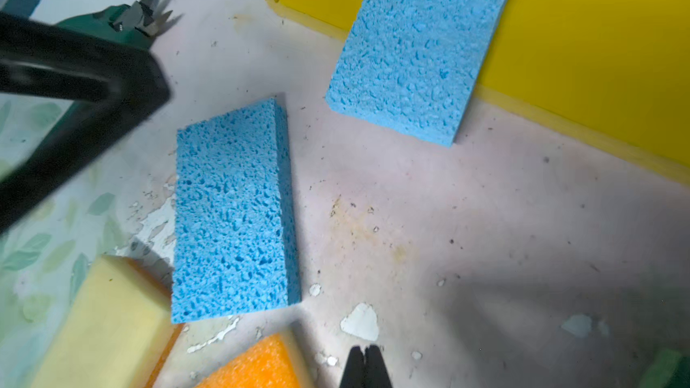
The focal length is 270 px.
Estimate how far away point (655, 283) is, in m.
0.119
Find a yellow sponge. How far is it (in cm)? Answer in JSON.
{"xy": [112, 343], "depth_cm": 16.1}
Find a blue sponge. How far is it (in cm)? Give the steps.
Position in the image: (423, 28)
Endpoints: (362, 4), (486, 51)
Size in pixels = √((486 - 362)² + (51 - 4)²) = 133 px
True size ≈ 7.2 cm
Distance from the camera = focal length × true size / size in pixels = 270 × 7.2 / 133 = 14.6 cm
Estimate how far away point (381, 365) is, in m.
0.082
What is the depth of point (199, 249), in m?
0.166
